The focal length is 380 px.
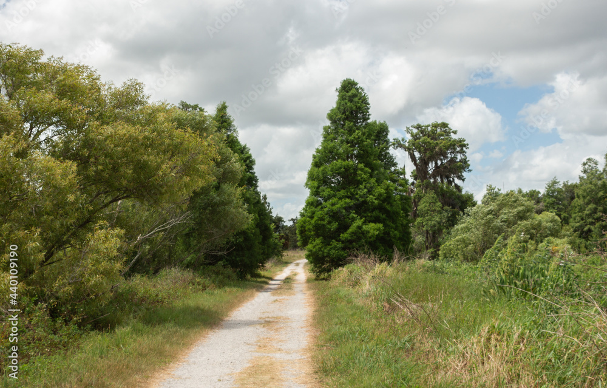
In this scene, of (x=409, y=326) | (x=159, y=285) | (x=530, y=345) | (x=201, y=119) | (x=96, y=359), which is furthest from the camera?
(x=201, y=119)

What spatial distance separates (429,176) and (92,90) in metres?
36.2

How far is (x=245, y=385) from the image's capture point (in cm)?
543

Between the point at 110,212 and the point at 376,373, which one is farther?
the point at 110,212

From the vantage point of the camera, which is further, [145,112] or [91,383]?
[145,112]

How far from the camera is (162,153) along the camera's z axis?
33.8 ft

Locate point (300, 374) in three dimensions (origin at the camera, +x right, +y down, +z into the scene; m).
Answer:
(-0.05, 2.83, 5.97)

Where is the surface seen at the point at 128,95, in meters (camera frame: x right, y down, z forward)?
(-4.88, -2.74, 10.64)

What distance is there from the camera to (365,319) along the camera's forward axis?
360 inches

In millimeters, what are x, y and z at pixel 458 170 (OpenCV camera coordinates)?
(16119, -2397, 39688)

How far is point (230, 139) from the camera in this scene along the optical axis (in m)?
27.1

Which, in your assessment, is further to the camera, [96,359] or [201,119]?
[201,119]

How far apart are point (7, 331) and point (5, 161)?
9.56 feet

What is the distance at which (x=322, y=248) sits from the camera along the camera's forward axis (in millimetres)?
22094

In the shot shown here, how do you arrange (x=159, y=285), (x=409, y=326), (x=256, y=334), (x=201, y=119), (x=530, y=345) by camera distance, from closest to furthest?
1. (x=530, y=345)
2. (x=409, y=326)
3. (x=256, y=334)
4. (x=159, y=285)
5. (x=201, y=119)

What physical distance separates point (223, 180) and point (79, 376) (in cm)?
1713

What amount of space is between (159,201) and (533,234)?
31.5 meters

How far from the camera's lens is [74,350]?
6773mm

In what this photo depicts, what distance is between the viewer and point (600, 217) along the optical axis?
119 feet

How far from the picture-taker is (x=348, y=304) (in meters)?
11.9

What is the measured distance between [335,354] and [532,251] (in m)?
4.96

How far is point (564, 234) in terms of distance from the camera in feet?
108

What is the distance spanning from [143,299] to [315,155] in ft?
47.7
